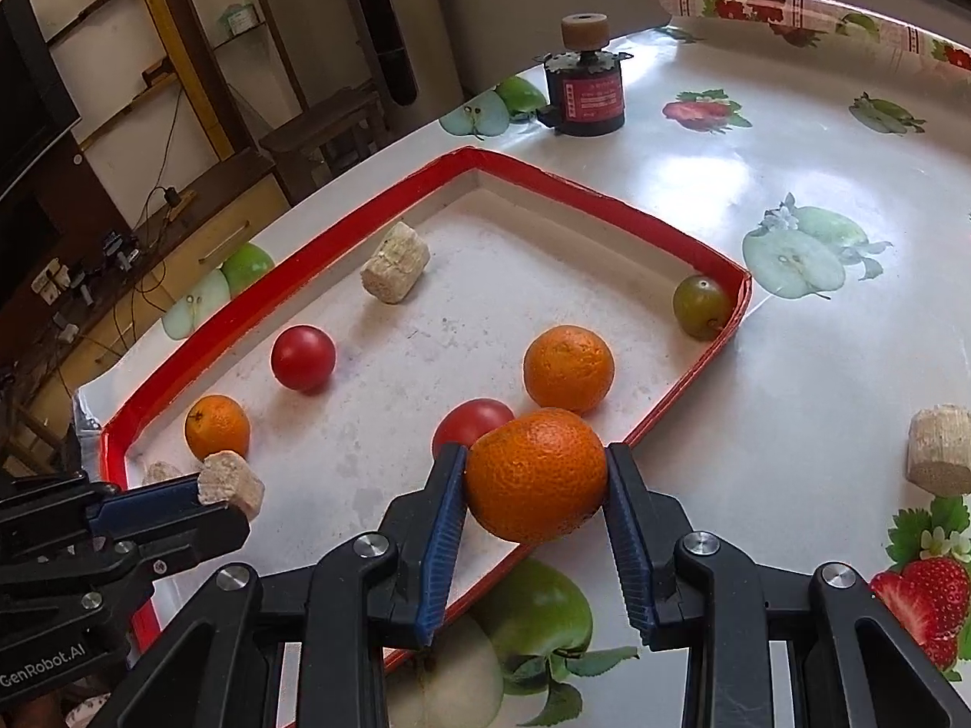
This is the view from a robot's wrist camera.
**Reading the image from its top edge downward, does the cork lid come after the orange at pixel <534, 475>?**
No

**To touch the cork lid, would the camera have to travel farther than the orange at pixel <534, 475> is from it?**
Yes

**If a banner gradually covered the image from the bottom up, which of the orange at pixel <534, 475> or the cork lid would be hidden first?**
The orange

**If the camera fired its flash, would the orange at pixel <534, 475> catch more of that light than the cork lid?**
Yes

